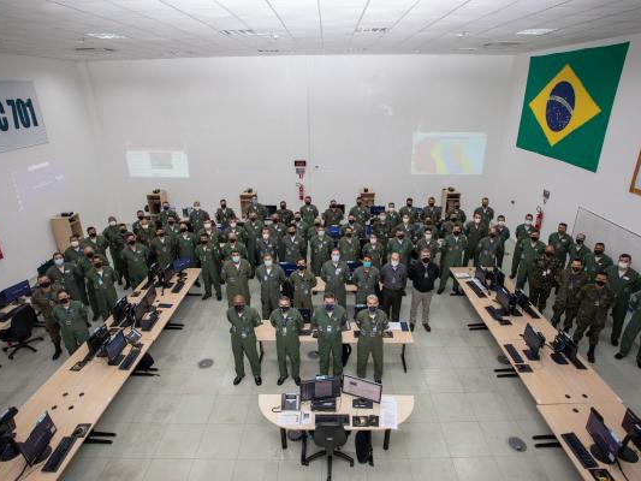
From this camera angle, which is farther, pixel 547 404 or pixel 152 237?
pixel 152 237

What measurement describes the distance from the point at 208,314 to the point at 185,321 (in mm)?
488

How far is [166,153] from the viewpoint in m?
13.1

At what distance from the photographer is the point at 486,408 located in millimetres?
5930

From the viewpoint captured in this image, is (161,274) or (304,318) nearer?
(304,318)

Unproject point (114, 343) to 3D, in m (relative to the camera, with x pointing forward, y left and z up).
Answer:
(5.94, 3.07, -1.54)

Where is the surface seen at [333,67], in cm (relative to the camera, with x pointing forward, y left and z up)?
(1199, -41, 528)

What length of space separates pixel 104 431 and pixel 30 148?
7.89 metres

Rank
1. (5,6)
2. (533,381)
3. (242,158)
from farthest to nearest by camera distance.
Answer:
1. (242,158)
2. (533,381)
3. (5,6)

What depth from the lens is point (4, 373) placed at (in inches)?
274

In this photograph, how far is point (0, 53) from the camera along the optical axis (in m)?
9.18

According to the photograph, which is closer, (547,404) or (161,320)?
(547,404)

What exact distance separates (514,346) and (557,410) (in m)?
1.25

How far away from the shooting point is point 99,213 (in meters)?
12.8

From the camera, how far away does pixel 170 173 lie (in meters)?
13.3

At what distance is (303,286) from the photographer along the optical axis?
7506 mm

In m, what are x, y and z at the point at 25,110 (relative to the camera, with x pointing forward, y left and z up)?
(10.01, 7.38, 3.27)

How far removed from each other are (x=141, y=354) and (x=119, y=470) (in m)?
1.61

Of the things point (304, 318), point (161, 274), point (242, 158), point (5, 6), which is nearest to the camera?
point (5, 6)

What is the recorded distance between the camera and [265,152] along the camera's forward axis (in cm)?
1295

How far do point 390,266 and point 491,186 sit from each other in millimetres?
7743

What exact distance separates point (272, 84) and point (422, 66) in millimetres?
4669

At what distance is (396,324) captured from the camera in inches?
264
